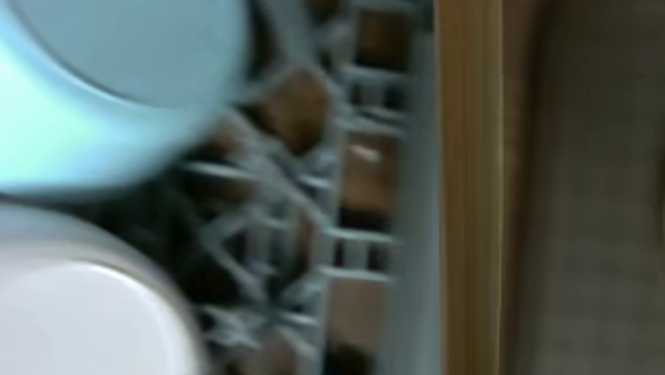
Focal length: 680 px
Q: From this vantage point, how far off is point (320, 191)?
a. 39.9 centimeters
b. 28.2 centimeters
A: b
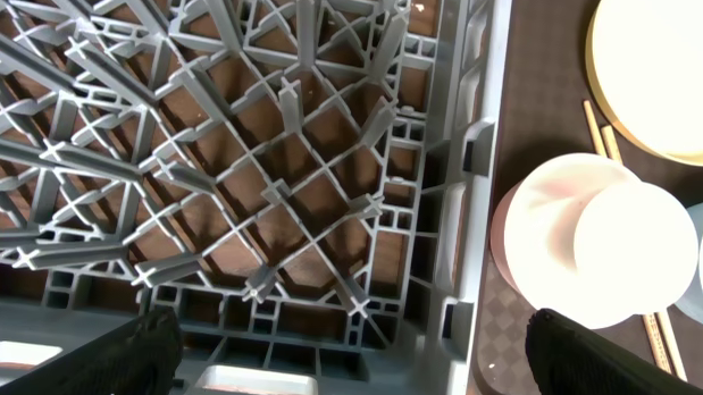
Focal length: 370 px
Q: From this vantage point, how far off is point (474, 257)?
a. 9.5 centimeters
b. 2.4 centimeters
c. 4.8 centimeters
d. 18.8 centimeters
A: d
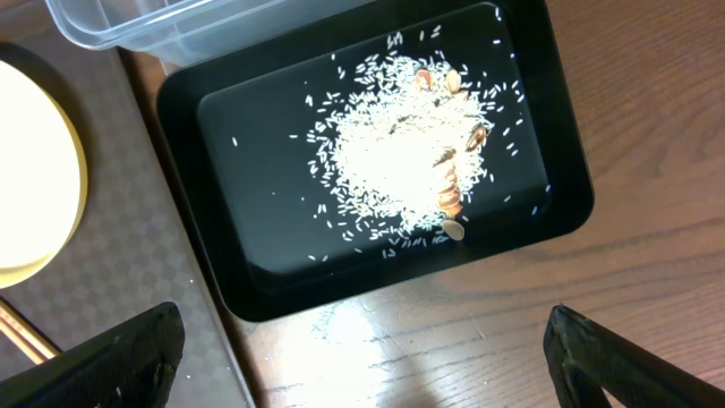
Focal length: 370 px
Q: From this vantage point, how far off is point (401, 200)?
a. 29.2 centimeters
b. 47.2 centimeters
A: a
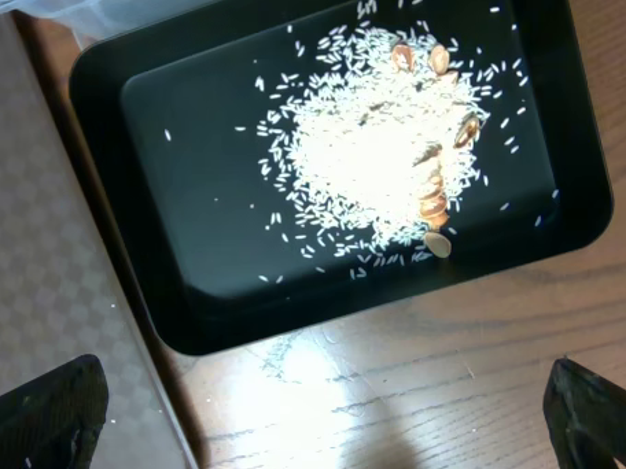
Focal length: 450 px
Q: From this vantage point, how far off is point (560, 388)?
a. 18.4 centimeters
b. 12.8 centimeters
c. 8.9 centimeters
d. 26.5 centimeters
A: c
